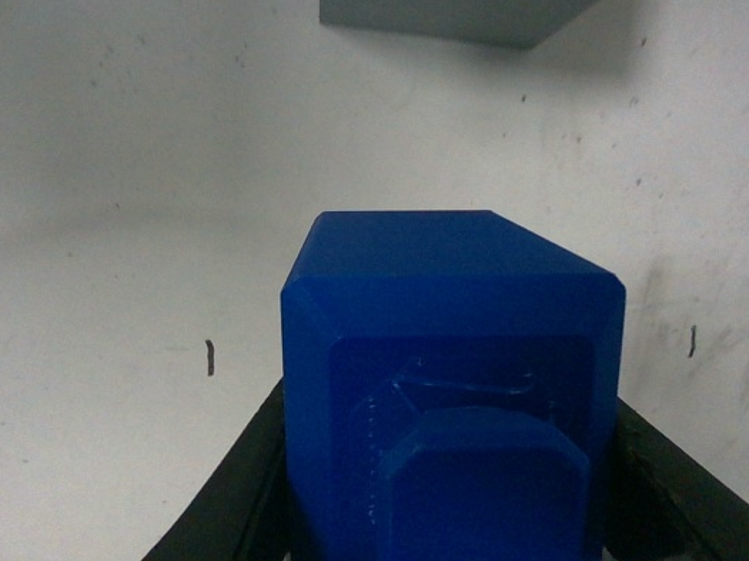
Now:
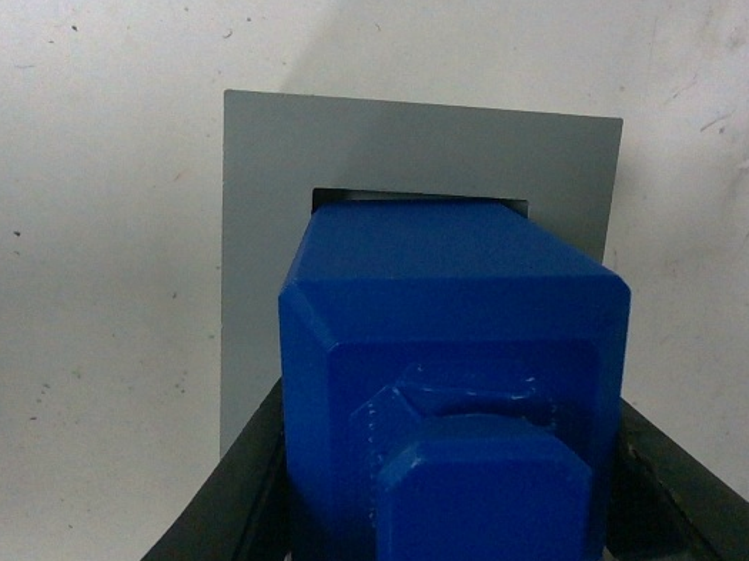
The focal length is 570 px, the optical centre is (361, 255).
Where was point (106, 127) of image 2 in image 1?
out of view
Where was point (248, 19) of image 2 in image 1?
out of view
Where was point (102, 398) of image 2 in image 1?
[149, 82]
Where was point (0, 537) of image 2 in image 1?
[31, 228]
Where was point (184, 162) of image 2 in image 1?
out of view
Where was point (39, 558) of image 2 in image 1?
[68, 255]
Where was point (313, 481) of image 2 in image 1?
on the gripper
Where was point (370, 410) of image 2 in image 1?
moved
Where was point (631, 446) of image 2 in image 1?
on the gripper
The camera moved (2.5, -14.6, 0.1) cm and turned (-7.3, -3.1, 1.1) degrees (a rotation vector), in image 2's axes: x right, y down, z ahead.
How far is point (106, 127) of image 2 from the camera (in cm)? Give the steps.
Match in image 1: out of view, so can't triangulate
Depth ≈ 19.5 cm
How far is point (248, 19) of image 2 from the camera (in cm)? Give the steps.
Match in image 1: out of view, so can't triangulate
Depth ≈ 19.2 cm
